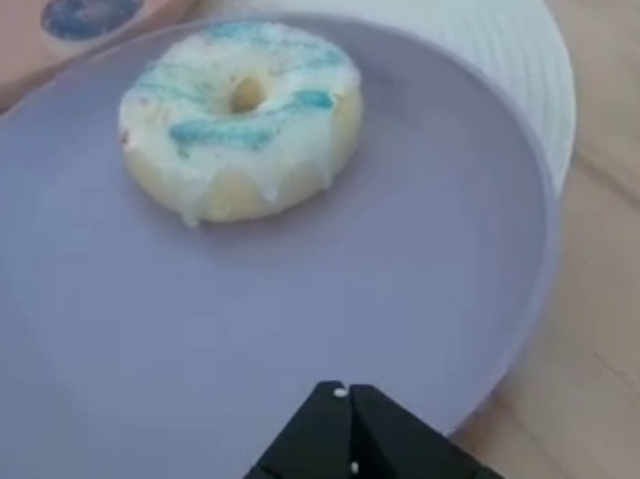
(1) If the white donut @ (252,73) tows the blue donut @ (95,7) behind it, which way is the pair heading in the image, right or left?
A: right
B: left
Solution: A: right
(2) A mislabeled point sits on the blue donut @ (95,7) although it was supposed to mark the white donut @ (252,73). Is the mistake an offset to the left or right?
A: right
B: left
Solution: B: left
